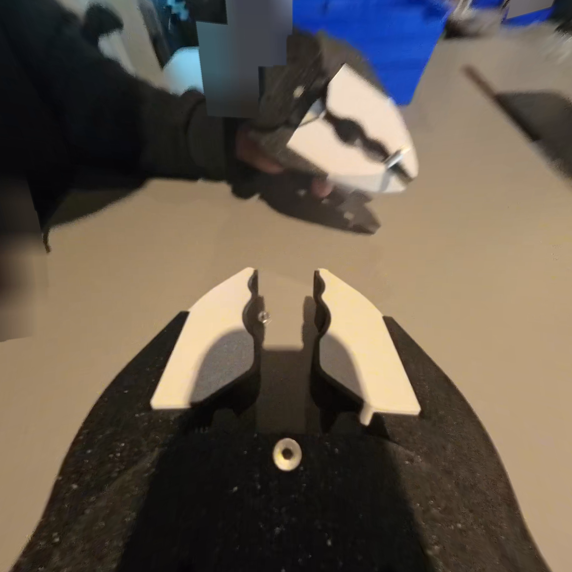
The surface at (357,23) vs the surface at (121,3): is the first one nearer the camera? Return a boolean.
true
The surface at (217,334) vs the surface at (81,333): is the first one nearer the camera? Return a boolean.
true
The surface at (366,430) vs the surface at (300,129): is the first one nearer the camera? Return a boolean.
true
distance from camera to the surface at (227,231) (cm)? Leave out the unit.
24.3
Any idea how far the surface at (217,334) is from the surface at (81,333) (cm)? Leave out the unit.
17.7
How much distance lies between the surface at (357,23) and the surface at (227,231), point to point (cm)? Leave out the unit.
30.5
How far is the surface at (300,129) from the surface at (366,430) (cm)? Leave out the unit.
19.5
